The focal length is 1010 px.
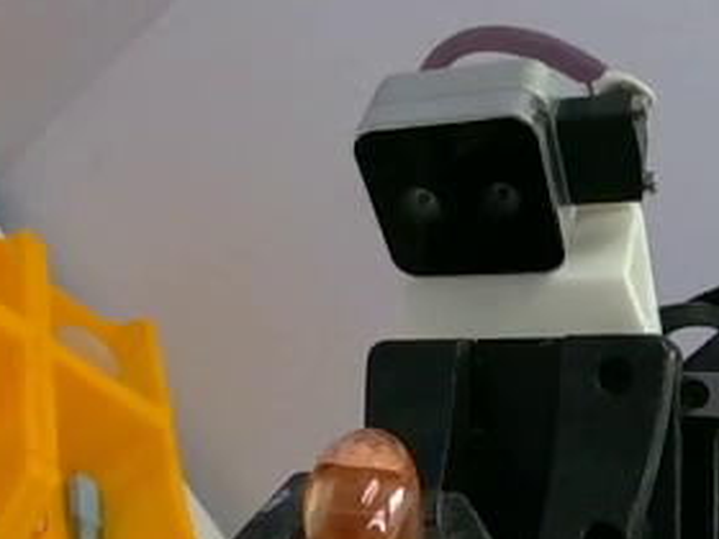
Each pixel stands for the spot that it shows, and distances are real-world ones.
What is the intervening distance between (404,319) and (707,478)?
0.245ft

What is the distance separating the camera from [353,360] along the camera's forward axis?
0.869 metres

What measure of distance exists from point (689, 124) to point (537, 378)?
65.5 cm

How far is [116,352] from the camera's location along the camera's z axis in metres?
0.805

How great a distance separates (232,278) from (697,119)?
0.415 meters

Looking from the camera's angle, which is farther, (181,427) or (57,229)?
(57,229)

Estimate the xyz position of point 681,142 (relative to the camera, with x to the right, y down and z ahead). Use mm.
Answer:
(254, -99, 798)

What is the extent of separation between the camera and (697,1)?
2.655ft

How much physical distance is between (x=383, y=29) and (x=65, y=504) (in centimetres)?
47.5

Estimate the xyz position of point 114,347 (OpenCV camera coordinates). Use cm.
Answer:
(-19.4, 6.4, 81.2)

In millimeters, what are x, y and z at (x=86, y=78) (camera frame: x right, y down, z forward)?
(-250, -172, 967)

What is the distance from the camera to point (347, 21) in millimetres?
907

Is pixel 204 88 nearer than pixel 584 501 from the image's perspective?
No

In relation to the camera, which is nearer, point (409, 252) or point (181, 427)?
point (409, 252)

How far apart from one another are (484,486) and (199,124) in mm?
784

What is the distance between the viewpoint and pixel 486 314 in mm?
221

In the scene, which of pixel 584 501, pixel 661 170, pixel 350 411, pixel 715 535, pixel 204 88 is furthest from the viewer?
pixel 204 88

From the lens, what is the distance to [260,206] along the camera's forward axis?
913 mm

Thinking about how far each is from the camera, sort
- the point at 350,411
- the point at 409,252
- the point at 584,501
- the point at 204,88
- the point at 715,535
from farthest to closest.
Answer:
the point at 204,88
the point at 350,411
the point at 409,252
the point at 715,535
the point at 584,501

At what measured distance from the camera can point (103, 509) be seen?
69.9 cm

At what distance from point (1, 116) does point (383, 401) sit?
815 millimetres

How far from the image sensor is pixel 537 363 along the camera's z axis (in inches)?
7.84

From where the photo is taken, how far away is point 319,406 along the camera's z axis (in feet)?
2.865
